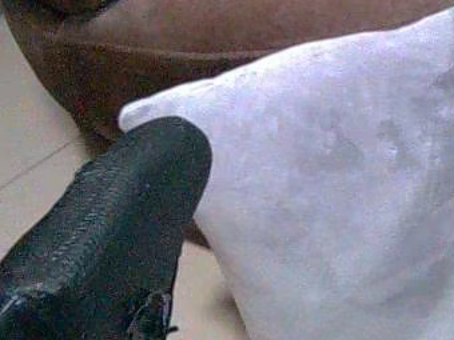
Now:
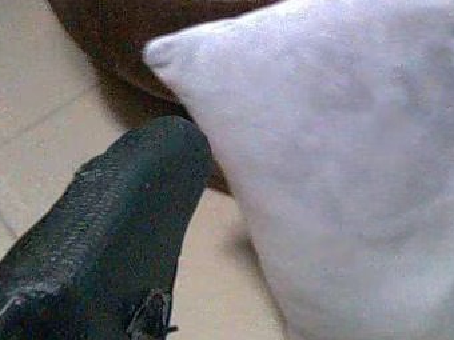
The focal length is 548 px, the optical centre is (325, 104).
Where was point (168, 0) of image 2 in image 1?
[147, 59]
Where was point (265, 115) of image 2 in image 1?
[248, 178]
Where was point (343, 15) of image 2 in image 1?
[327, 73]
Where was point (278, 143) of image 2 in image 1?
[262, 207]
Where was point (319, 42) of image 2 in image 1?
[303, 101]
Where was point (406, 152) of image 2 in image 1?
[396, 212]
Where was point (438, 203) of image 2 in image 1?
[431, 263]
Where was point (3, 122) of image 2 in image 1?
out of view
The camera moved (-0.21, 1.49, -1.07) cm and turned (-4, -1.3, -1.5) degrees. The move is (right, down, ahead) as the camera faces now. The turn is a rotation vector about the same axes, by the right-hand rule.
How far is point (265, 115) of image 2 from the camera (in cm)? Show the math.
In image 1: (248, 178)
Lens distortion: small
Without the rotation = (248, 178) rotated by (4, 1.3, 1.5) degrees = (260, 137)
Disparity in y = 137 − 115 = 22 px
Pixels from centre = 137 − 104 = 33 px
Depth = (focal length × move down − pixels from centre × move ahead) ÷ disparity = (548 × 1.49 − 33 × (-1.07)) ÷ 22 = (816.52 − (-35.31)) ÷ 22 = 851.83 ÷ 22 = 38.7 cm
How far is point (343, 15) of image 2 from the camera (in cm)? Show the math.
In image 1: (327, 73)
Lens distortion: small
Without the rotation = (327, 73) rotated by (4, 1.3, 1.5) degrees = (341, 35)
Disparity in y = 35 − 15 = 20 px
Pixels from centre = 35 − 104 = -69 px
Depth = (focal length × move down − pixels from centre × move ahead) ÷ disparity = (548 × 1.49 − (-69) × (-1.07)) ÷ 20 = (816.52 − 73.83) ÷ 20 = 742.69 ÷ 20 = 37.1 cm
